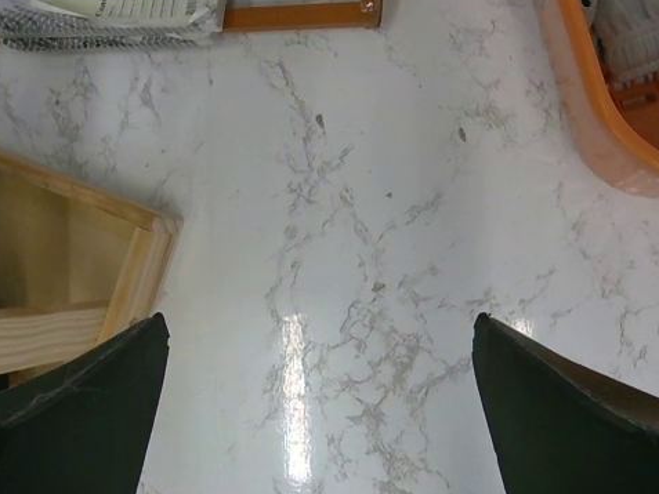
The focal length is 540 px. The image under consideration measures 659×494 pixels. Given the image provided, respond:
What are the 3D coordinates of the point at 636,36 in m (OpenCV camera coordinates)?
(0.210, -0.144, 0.370)

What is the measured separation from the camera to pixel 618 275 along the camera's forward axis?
0.430 m

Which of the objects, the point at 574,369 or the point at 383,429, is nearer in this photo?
the point at 574,369

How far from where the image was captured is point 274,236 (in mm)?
507

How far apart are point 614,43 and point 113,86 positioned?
46.4 cm

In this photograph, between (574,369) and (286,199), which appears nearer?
(574,369)

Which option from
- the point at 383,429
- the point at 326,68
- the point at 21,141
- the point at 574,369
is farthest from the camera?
the point at 21,141

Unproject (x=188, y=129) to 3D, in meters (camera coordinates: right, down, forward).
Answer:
(-0.140, -0.117, 0.537)

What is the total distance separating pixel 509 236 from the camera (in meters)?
0.453

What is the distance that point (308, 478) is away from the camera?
48.6 centimetres

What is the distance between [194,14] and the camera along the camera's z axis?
490 mm

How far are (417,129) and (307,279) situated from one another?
0.548ft

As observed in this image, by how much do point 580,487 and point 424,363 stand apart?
0.385 meters

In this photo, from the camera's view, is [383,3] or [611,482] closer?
[611,482]

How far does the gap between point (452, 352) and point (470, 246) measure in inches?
3.62

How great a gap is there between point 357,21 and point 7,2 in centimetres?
35.1

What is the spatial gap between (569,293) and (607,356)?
57 millimetres

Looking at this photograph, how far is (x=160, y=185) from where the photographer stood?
0.541m

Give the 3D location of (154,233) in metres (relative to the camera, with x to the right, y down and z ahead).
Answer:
(-0.159, -0.012, 0.488)

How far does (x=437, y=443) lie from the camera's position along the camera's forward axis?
45.9cm

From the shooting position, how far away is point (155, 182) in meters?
0.543

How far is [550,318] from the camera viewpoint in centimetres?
44.1

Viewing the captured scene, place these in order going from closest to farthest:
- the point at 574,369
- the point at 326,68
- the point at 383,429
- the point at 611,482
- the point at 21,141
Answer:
the point at 611,482 < the point at 574,369 < the point at 383,429 < the point at 326,68 < the point at 21,141
